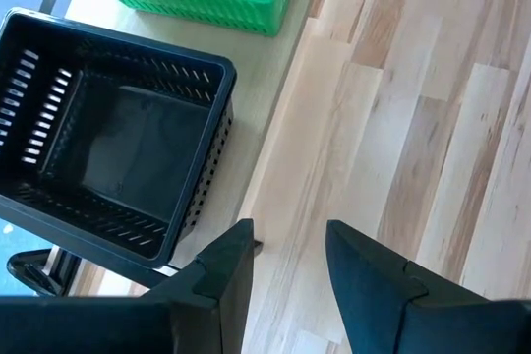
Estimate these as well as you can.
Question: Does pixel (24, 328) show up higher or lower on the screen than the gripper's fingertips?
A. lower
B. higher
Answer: A

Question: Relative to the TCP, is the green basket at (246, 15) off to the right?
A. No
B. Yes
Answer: A

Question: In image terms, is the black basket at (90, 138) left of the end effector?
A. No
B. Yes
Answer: B

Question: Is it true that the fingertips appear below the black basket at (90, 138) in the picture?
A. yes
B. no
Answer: A

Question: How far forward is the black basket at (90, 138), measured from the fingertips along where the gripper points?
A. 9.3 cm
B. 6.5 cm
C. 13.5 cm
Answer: C

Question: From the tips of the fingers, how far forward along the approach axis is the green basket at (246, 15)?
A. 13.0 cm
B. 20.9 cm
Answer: A

